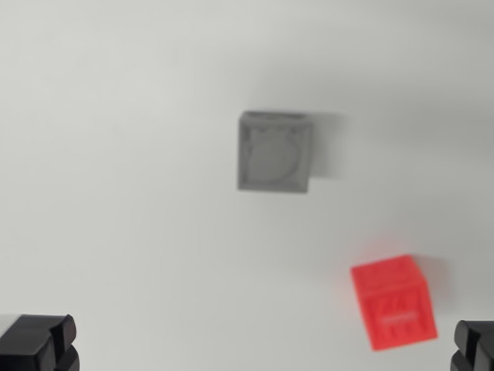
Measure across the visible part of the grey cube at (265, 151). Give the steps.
Actual size ≈ 5.2 cm
Edges: (239, 150), (310, 153)
Size in pixels = √((310 − 239)² + (153 − 150)²) = 71 px
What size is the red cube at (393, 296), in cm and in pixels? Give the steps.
Actual size ≈ 7.1 cm
Edges: (385, 260), (404, 344)
Size in pixels = √((404 − 385)² + (344 − 260)²) = 86 px
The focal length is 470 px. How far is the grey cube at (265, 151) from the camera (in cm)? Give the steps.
Depth = focal length × actual size / size in pixels = 470 × 5.2 / 71 = 34.4 cm
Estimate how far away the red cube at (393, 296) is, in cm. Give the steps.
Depth = focal length × actual size / size in pixels = 470 × 7.1 / 86 = 38.8 cm
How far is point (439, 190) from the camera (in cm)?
40.8
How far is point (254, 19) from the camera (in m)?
0.37
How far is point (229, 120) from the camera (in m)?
0.39
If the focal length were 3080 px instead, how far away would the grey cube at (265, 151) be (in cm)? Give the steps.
Depth = focal length × actual size / size in pixels = 3080 × 5.2 / 71 = 225.6 cm
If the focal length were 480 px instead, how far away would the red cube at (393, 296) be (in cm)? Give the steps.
Depth = focal length × actual size / size in pixels = 480 × 7.1 / 86 = 39.6 cm
